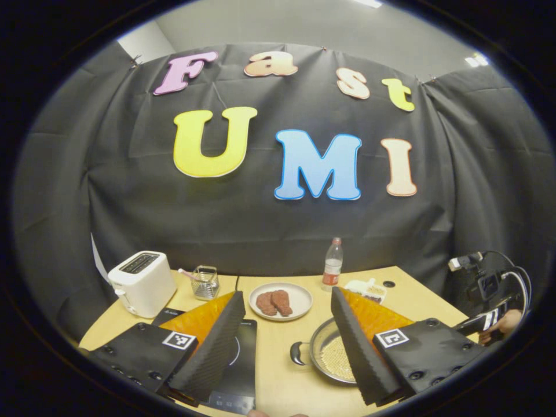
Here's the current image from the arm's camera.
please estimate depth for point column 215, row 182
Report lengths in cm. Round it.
Maybe 66 centimetres.
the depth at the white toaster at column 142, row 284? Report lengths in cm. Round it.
Maybe 37 centimetres.
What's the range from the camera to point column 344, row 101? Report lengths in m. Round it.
Depth: 0.63 metres.
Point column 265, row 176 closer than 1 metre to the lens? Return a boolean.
true
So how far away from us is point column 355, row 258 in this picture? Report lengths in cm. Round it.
Maybe 73 centimetres.
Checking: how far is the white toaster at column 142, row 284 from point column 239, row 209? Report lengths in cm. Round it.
That's roughly 46 centimetres.
